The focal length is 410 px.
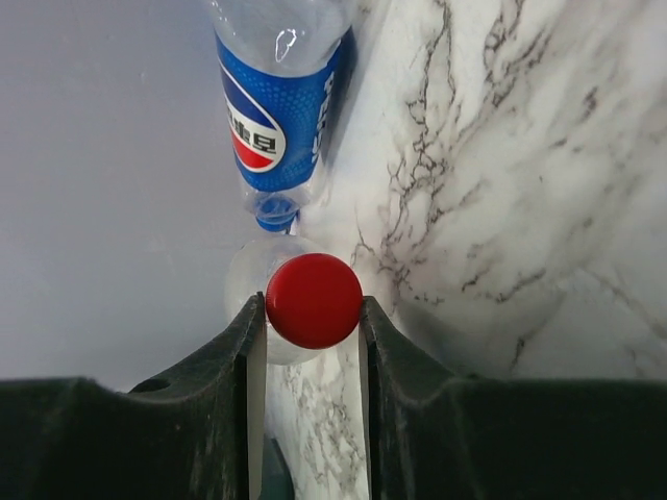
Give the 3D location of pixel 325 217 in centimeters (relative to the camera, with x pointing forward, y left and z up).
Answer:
(23.1, 0.6, 2.0)

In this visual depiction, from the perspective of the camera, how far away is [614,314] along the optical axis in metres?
0.067

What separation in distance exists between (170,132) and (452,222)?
20.9cm

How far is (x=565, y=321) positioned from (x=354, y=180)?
117mm

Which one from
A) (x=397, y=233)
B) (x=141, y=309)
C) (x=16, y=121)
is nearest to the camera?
(x=397, y=233)

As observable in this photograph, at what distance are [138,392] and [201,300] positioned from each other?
18.23 inches

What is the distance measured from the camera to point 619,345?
6.6 centimetres

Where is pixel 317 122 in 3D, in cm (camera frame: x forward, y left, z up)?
(18.0, 0.9, 5.8)

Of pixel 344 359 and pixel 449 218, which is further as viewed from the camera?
pixel 344 359

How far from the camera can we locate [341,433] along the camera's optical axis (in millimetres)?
250

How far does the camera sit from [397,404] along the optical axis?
6.4 centimetres

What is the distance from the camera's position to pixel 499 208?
0.297ft

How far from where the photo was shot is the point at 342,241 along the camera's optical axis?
20.5cm

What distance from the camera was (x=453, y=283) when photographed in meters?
0.112

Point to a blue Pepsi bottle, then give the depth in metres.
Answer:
(274, 103), 0.156 metres

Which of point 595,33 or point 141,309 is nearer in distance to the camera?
point 595,33

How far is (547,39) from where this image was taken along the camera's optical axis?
0.239ft

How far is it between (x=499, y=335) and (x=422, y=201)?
4.6 cm
